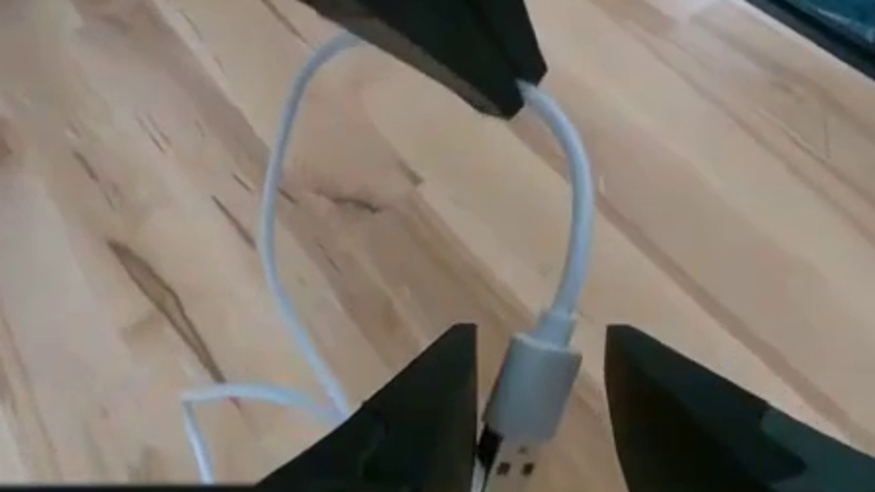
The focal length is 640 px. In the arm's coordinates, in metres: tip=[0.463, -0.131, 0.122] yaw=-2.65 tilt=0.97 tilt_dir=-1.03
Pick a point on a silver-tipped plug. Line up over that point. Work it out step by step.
Silver-tipped plug: at (520, 416)
Where the gripper would land: (537, 358)
Gap right in the image ≈ -0.003 m
Gap up in the image ≈ -0.008 m
Image right, in the arm's axes = (cos(yaw), sin(yaw)) = (cos(-2.65), sin(-2.65)) = (-0.882, -0.472)
Image up, in the arm's axes = (-sin(yaw), cos(yaw)) = (0.472, -0.882)
Move = gap right · image right + gap up · image up = -0.003 · (-0.882, -0.472) + (-0.008) · (0.472, -0.882) = (-0.001, 0.008) m
Target = tip + move = (0.463, -0.131) + (-0.001, 0.008) = (0.462, -0.123) m
Distance to move = √((-0.001)² + 0.008²) = 0.008 m
Already lined up (within 0.02 m)? 0.008 < 0.02, so yes
